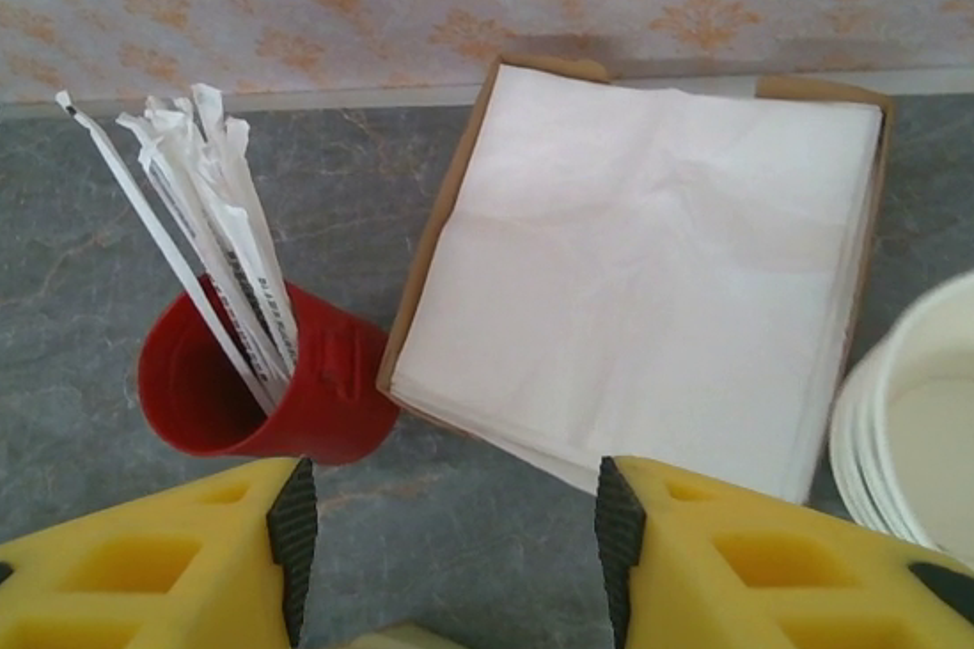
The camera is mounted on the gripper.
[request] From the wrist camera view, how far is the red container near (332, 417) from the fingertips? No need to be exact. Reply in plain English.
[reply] 278 millimeters in a straight line.
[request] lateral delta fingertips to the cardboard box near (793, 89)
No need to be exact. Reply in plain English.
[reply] My estimate is 171 millimeters right.
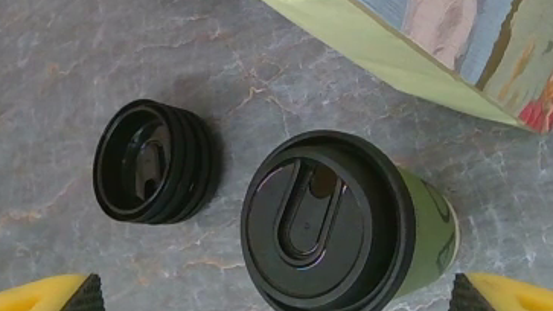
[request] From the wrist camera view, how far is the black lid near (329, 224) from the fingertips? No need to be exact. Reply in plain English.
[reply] 169 millimeters in a straight line.
